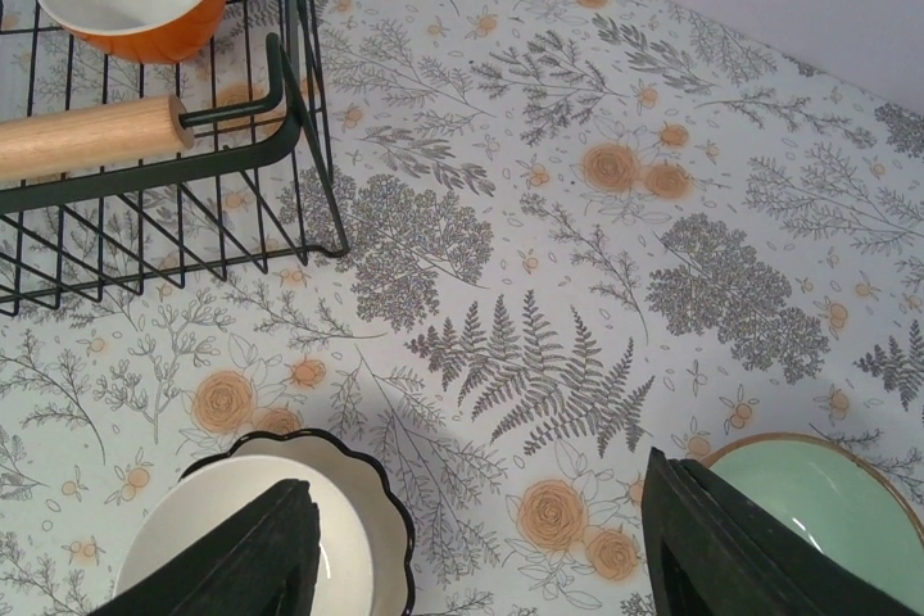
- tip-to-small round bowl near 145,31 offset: 7.7 inches left; 3.3 inches up; 11.0 inches forward.
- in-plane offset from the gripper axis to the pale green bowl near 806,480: 6.5 inches right; 4.8 inches down.
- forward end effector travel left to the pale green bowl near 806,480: 5.7 inches.
